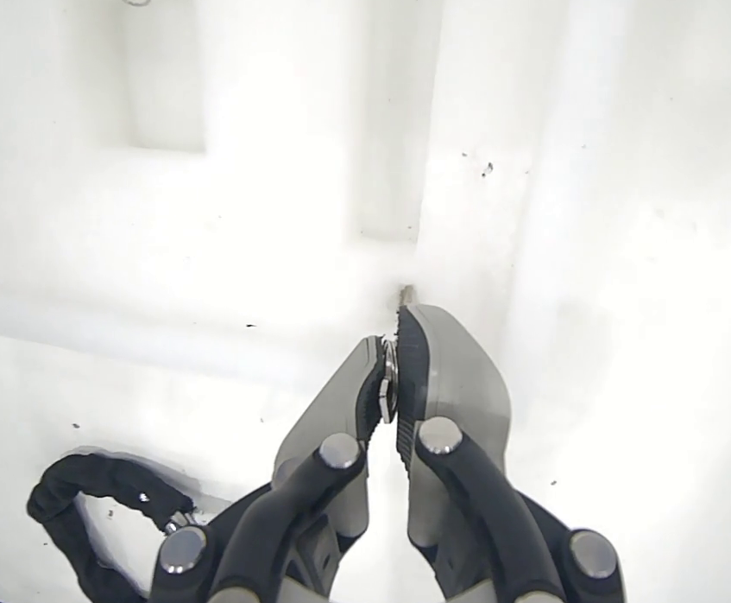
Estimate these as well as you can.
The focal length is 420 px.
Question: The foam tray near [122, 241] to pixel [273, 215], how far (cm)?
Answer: 8.3 centimeters

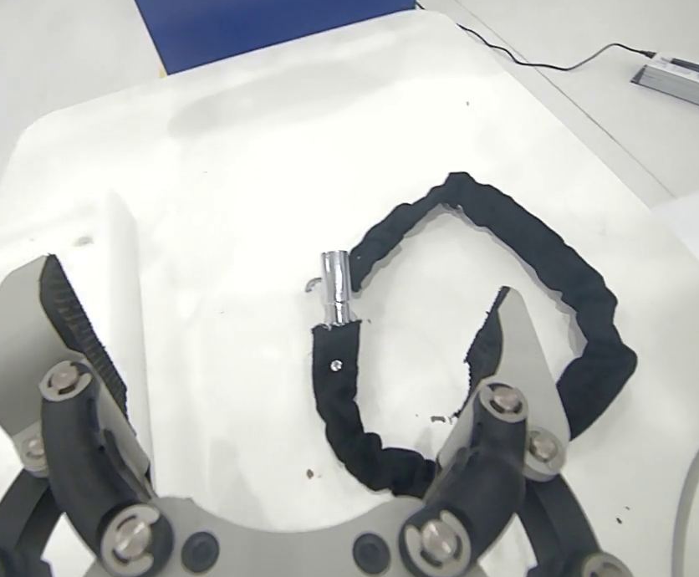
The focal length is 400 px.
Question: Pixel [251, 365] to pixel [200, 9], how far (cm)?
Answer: 52.5 centimeters

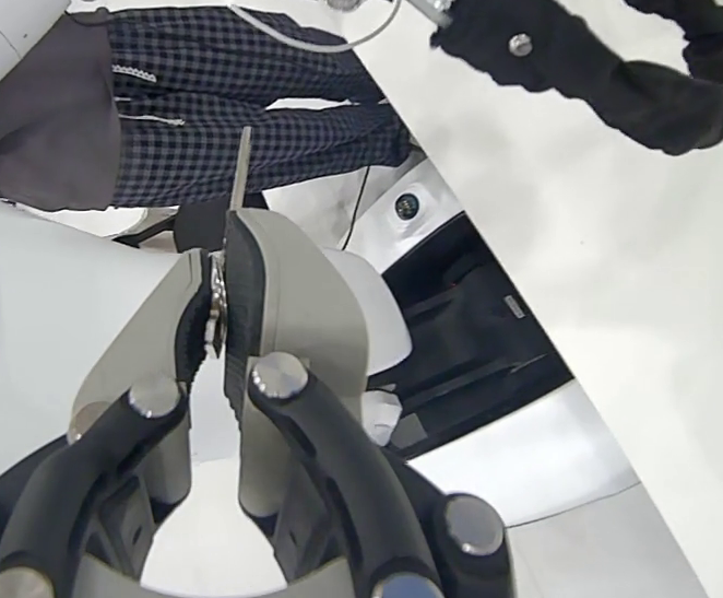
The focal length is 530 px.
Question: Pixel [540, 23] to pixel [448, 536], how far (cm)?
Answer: 17.0 centimeters

